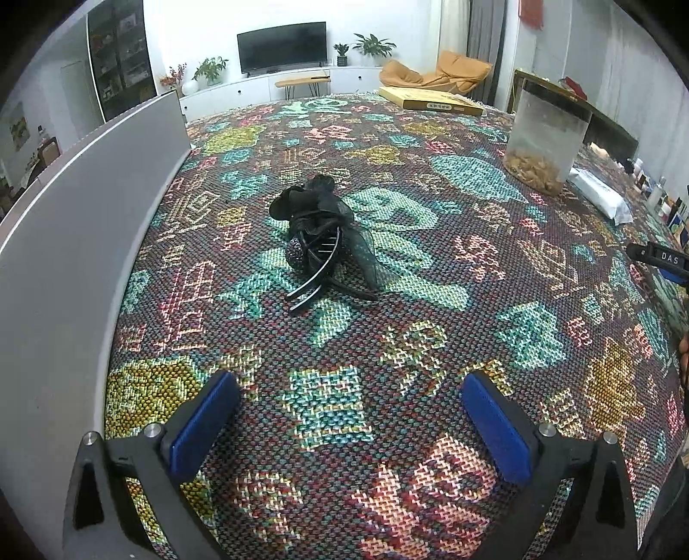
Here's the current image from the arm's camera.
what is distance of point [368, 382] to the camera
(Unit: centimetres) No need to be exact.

Approximately 12 centimetres.

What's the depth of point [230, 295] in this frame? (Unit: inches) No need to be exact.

Approximately 6 inches.

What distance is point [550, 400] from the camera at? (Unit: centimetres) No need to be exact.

Approximately 11 centimetres.

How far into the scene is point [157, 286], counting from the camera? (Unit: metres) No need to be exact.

Approximately 0.15 metres.

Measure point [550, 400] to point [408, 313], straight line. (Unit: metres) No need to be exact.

Approximately 0.10 metres.

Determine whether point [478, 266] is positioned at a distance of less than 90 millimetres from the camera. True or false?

False.

